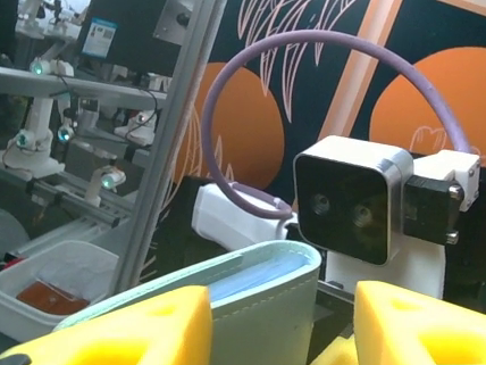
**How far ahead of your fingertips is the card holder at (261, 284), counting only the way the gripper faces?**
0.017 m

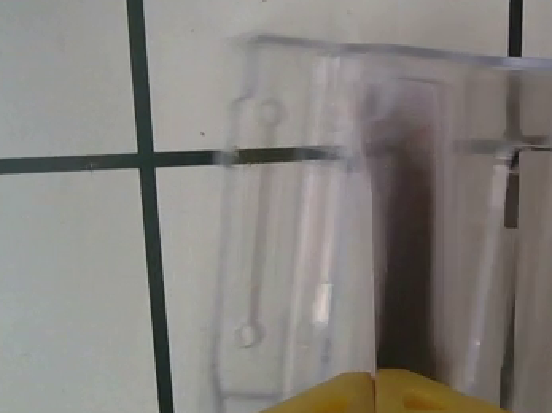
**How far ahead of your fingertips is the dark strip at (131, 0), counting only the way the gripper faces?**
0.089 m

